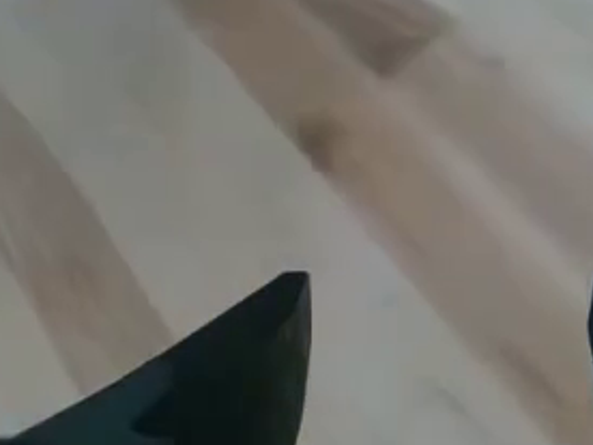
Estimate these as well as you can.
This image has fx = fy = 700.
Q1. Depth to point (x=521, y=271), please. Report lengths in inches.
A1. 9.4

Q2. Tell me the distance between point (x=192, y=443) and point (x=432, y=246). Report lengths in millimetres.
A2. 200

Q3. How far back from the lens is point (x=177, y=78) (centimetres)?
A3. 32.7

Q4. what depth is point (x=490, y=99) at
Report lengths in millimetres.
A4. 259

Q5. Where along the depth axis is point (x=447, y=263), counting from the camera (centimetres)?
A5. 25.0

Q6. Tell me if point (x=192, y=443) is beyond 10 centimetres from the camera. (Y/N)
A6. N

